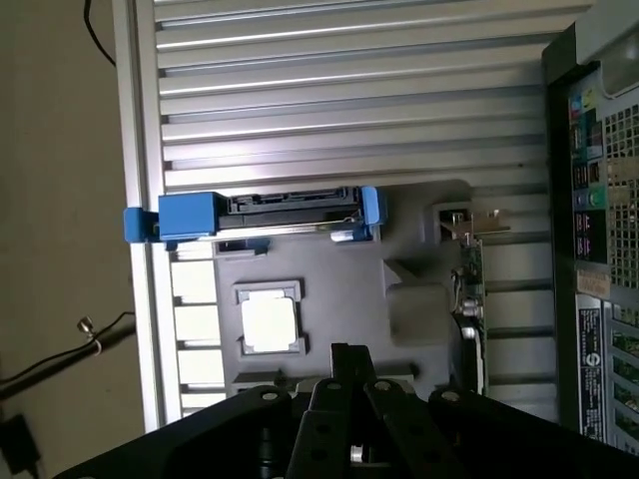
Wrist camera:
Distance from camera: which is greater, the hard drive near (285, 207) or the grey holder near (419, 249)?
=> the grey holder
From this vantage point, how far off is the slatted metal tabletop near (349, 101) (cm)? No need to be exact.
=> 32 cm
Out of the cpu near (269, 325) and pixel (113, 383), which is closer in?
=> the cpu near (269, 325)
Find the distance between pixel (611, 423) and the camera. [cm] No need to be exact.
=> 29 cm
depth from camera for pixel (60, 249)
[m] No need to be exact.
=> 1.24 m
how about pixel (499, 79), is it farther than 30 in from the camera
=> no
